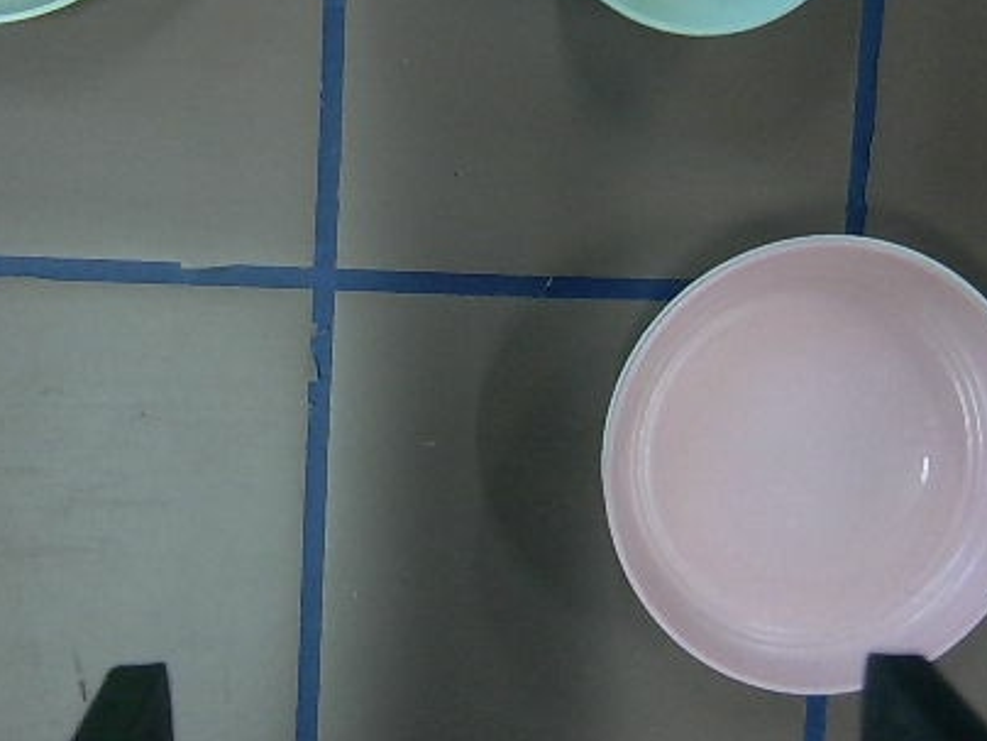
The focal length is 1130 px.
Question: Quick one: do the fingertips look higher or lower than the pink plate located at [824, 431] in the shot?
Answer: lower

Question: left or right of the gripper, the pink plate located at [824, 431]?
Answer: right

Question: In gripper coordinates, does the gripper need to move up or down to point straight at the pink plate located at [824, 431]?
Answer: down

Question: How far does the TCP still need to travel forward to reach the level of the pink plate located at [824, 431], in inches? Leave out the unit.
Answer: 14.2

